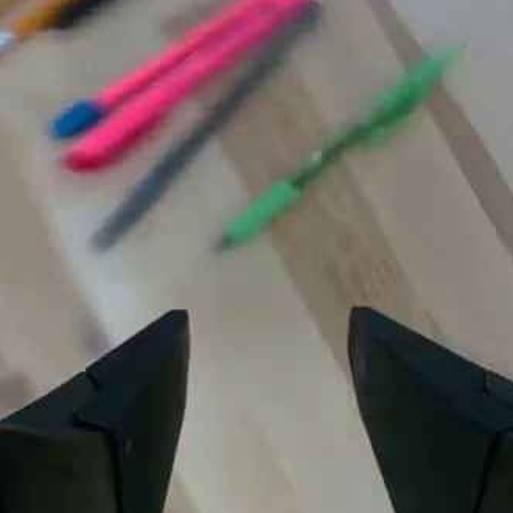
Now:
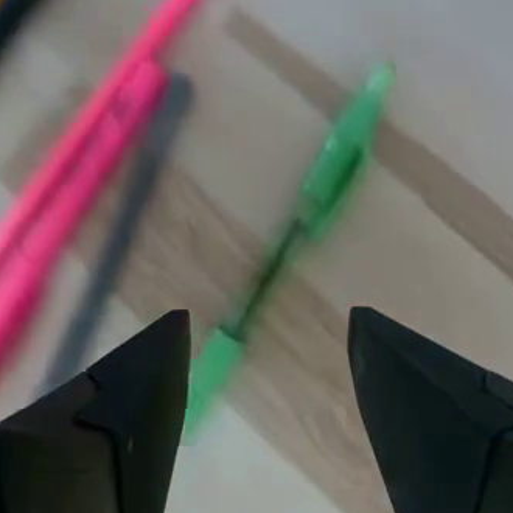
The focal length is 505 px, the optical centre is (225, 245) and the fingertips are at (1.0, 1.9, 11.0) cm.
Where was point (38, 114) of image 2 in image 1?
out of view
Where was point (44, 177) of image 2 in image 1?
[192, 39]
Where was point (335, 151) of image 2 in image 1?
[401, 89]
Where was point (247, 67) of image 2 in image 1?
[363, 13]
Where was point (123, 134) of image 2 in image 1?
[263, 26]
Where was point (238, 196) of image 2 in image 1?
[326, 98]
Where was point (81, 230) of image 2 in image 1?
[208, 84]
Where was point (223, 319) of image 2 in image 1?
[287, 174]
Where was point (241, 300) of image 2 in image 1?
[302, 169]
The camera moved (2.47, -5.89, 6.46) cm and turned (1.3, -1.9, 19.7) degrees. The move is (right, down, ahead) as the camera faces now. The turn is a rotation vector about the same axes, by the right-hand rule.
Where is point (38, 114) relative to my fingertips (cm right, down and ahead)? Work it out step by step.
In image 1: out of view, so can't triangulate
Depth by eye ≈ 17.4 cm
Right of the camera = (x - centre x) * depth / focal length = (38 - 225) * 17.4 / 505 = -6.4 cm
Down from the camera = (y - centre y) * depth / focal length = (114 - 245) * 17.4 / 505 = -4.5 cm
From the fingertips = (right, down, depth) - fingertips = (-6.4, -4.5, 17.4) - (1.0, 1.9, 11.0) = (-7.4, -6.4, 6.4) cm
Between the fingers? no
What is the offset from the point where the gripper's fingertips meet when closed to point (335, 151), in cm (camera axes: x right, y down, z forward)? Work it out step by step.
In image 1: (401, 89)
Lens distortion: small
Corrected for the turn = (401, 89) rotated by (-1.3, 1.9, -19.7) degrees = (357, 47)
Disparity in y = 47 - 151 = -104 px
Pixels from centre = 47 - 245 = -198 px
Depth = (focal length * move down - pixels from centre * move ahead) / disparity = (505 * (-5.89) - (-198) * 6.46) / (-104) = (-2974.45 - (-1279.08)) / (-104) = -1695.37 / (-104) = 16.3 cm
Right of the camera = (x - centre x) * depth / focal length = (335 - 225) * 16.3 / 505 = 3.6 cm
Down from the camera = (y - centre y) * depth / focal length = (151 - 245) * 16.3 / 505 = -3.0 cm
From the fingertips = (right, down, depth) - fingertips = (3.6, -3.0, 16.3) - (1.0, 1.9, 11.0) = (2.6, -4.9, 5.3) cm
Between the fingers? no
